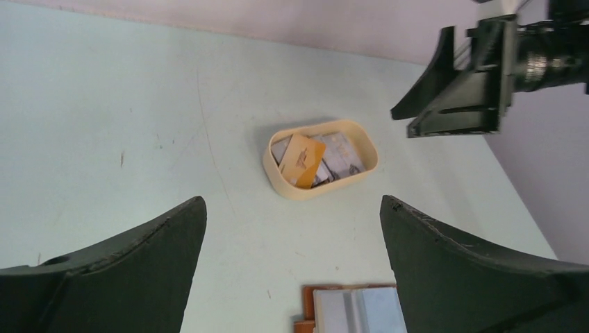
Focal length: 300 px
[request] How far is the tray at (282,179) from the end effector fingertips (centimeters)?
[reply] Estimated at 25.6 centimeters.
